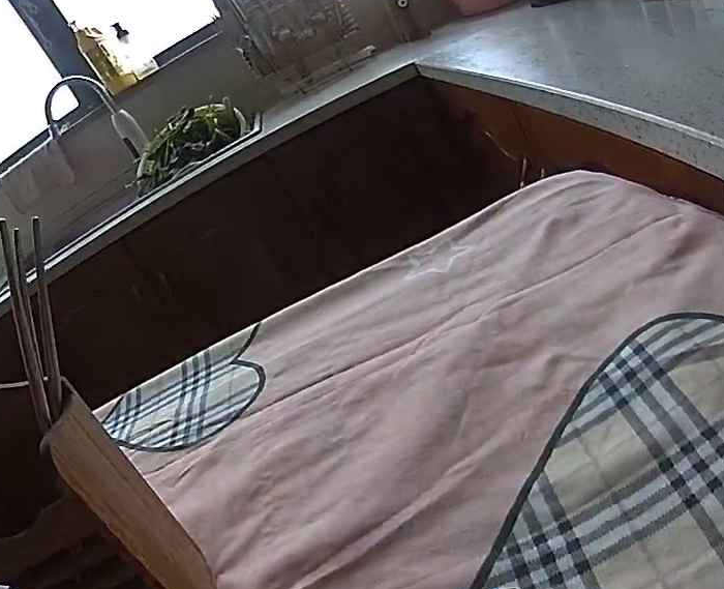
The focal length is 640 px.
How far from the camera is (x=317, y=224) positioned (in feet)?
4.369

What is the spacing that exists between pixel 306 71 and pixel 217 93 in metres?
0.283

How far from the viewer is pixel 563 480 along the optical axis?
27.4cm

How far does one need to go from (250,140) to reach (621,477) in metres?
1.128

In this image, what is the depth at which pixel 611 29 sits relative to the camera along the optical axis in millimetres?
781

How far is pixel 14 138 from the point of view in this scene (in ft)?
6.031

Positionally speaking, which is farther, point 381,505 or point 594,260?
point 594,260

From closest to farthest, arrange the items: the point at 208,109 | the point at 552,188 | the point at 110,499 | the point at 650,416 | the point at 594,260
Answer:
1. the point at 110,499
2. the point at 650,416
3. the point at 594,260
4. the point at 552,188
5. the point at 208,109

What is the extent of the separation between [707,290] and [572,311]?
8.8cm

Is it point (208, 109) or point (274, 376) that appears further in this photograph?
point (208, 109)

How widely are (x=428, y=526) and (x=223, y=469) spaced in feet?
0.548

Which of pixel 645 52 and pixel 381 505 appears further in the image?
pixel 645 52

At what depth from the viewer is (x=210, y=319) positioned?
138.5 centimetres

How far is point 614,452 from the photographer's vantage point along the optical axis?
0.892ft

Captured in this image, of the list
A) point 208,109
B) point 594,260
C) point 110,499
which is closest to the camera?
point 110,499

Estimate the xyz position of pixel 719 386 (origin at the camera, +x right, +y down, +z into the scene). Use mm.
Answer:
(171, 34, 267)

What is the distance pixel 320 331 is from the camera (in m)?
0.511

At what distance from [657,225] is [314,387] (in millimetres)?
269

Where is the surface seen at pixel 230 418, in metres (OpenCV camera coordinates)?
(-0.097, 0.091, 0.456)

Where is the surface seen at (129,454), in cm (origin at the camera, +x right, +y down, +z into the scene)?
(-18.5, 12.6, 47.3)

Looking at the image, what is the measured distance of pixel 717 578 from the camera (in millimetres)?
194

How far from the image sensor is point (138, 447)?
479mm

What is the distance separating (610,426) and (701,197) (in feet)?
0.862
